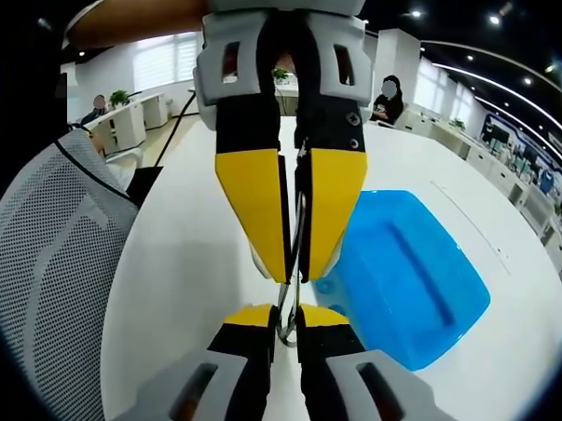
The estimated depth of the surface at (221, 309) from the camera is 0.142 metres.
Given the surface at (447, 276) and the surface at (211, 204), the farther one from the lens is the surface at (211, 204).
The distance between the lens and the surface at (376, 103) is 1.919 metres.
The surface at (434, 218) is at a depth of 0.165 metres.
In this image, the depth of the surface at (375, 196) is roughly 0.196 metres.
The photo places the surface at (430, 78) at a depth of 2.985 metres.
